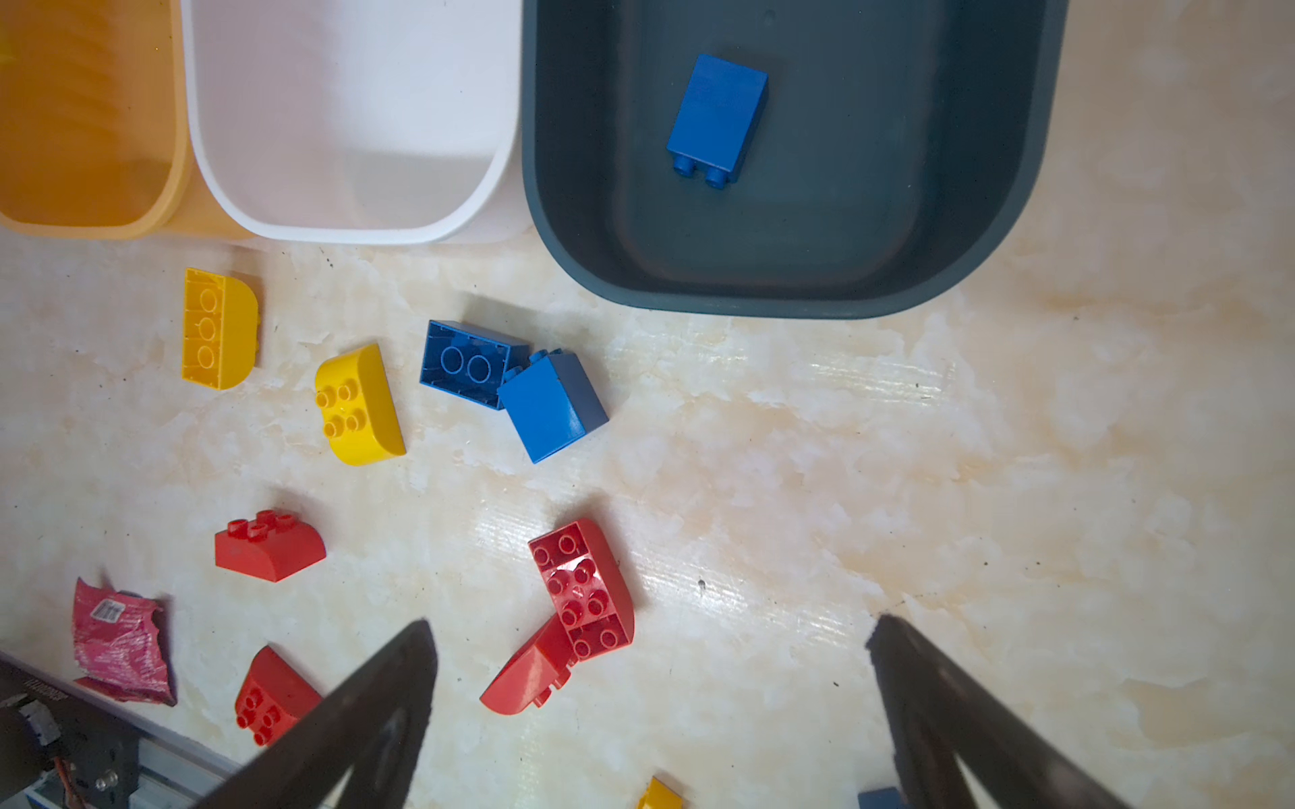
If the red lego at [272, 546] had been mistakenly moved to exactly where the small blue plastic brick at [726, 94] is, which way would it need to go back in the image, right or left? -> left
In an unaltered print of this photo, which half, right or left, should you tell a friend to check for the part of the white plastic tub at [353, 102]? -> left
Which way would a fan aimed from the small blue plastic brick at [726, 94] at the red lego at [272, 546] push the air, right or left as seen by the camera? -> left
